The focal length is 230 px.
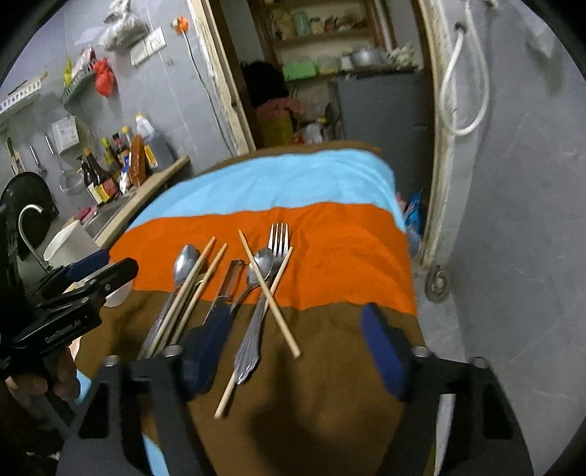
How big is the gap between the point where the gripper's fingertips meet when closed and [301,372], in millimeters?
58

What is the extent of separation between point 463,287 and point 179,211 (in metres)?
1.042

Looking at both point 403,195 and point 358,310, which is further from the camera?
point 403,195

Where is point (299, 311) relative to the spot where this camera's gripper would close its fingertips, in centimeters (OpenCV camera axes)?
(0.3, 2.1, 6.6)

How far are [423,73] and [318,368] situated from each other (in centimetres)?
119.3

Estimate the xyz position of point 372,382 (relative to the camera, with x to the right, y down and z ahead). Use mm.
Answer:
(55, 96, 132)

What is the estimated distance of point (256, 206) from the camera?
0.326m

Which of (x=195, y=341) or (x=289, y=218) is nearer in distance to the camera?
(x=195, y=341)

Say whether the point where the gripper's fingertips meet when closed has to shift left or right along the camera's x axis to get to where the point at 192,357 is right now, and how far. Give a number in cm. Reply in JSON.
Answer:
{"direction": "left", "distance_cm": 3.9}

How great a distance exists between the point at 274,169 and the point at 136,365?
0.372 m

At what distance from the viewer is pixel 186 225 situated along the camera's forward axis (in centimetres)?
34.0

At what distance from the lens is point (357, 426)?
0.110 meters

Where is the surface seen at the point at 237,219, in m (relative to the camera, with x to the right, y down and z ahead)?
(-0.083, -0.039, 0.317)

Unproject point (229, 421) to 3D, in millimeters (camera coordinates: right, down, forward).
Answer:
(-48, 130, 125)

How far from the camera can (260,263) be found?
0.767 feet

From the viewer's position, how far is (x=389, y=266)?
21.7cm

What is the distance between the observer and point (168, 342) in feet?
0.610

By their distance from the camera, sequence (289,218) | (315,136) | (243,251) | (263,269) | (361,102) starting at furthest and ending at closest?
(315,136), (361,102), (289,218), (243,251), (263,269)

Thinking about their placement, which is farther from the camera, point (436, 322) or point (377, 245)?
point (436, 322)

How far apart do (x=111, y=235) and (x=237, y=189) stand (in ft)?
1.311

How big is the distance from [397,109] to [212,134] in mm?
824

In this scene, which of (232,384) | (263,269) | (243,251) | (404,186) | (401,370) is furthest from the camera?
(404,186)

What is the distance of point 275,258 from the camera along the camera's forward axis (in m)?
0.244

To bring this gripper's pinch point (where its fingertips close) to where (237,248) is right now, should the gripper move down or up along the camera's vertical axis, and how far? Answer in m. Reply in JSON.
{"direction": "up", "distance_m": 0.035}

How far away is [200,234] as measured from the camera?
311mm

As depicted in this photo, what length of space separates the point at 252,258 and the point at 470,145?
800 mm

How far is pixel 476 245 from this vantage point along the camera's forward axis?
2.104 ft
